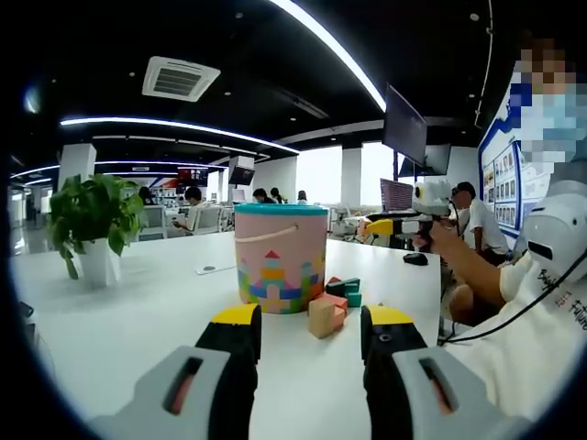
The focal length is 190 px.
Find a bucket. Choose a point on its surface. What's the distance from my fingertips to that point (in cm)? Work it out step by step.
Where the fingertips would meet: at (302, 297), depth ≈ 12.4 cm
Bucket: at (280, 238), depth ≈ 32.1 cm
Ahead = object depth - fingertip depth = 32.1 - 12.4 = 19.7 cm
Right of the fingertips ≈ -4.1 cm
Down from the fingertips ≈ -2.4 cm
Distance = sqrt(ahead^2 + right^2 + down^2) = sqrt(19.7^2 + (-4.1)^2 + (-2.4)^2) = 20.3 cm
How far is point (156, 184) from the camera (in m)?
5.110
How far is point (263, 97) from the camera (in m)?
2.982
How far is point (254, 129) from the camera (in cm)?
451.1
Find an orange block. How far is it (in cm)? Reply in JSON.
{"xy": [339, 313], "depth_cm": 29.6}
